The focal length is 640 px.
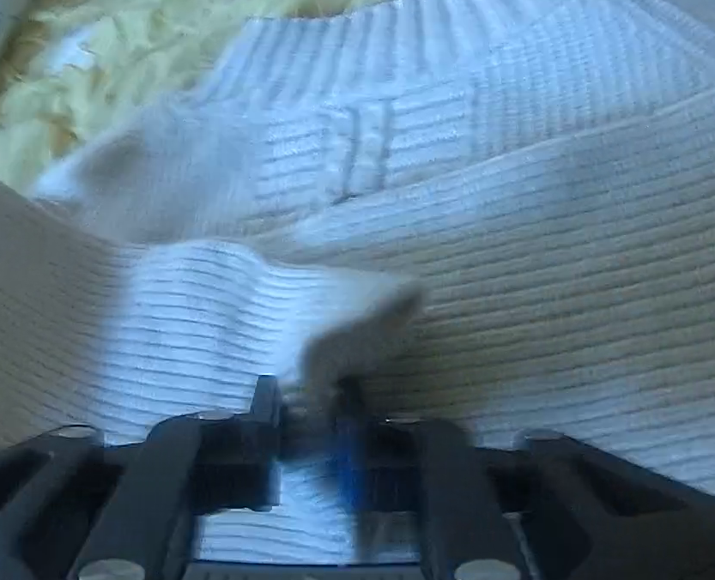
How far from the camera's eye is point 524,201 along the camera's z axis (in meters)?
0.163

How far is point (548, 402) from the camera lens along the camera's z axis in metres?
0.141

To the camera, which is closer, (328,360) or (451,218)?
(328,360)

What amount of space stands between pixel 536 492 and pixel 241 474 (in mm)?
42

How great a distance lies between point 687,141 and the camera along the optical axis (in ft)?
0.483

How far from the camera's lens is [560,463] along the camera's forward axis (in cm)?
8.3

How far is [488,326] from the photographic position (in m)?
0.156

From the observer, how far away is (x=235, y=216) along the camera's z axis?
22.9 cm

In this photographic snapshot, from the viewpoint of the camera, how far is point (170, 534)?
6.4cm

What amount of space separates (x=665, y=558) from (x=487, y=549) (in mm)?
20

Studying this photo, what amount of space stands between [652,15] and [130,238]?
0.696ft

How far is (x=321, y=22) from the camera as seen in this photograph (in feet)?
0.848

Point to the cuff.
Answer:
(354,318)

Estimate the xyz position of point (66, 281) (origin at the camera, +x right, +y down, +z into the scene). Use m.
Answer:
(-0.086, -0.001, 0.177)

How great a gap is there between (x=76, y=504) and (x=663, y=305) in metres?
0.127

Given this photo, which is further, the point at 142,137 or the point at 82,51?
the point at 82,51

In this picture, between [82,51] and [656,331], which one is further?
[82,51]

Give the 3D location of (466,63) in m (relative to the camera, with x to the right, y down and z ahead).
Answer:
(0.038, -0.076, 0.206)
